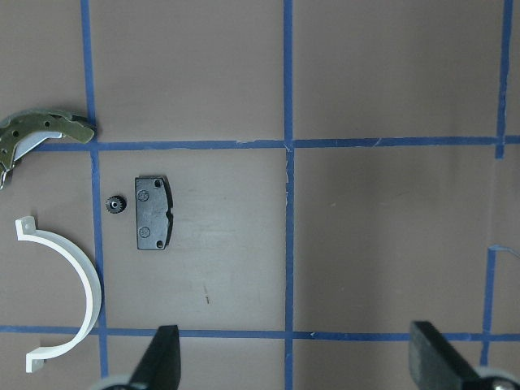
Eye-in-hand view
Relative to where the hand is now, is the dark toothed gear left or right? left
My hand camera: how far up or down to the dark toothed gear from my aim? up: 0.014 m
Determine if the end effector, advanced 0.42 m along its pointing direction, would still be short of the dark toothed gear. no
